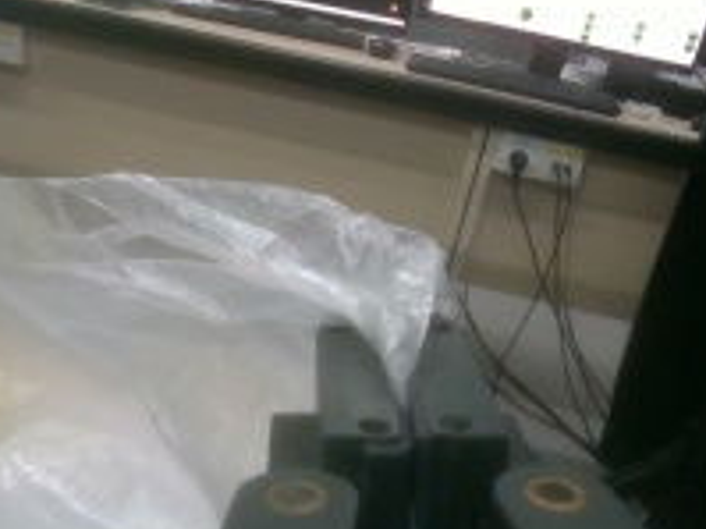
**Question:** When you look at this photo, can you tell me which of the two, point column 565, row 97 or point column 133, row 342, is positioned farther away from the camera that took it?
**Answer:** Point column 565, row 97.

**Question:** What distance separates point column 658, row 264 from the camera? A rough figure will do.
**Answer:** 1.3 metres.

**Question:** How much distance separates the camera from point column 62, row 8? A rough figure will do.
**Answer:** 1.5 metres.

